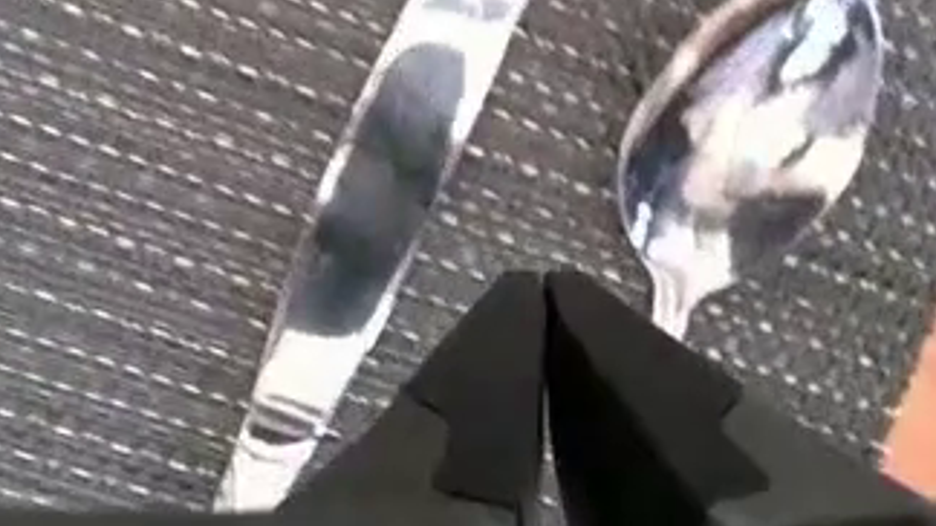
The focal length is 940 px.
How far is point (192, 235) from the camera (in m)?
0.17
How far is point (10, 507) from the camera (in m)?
0.17
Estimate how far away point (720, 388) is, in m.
0.07
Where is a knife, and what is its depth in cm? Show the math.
Position in the image: (446, 50)
Opposite edges: (327, 166), (427, 211)
Size in pixels = √((427 - 327)² + (211 - 166)²) = 110 px
Physical size ≈ 2.0 cm
Distance = focal length × physical size / size in pixels = 940 × 2.0 / 110 = 17.1 cm
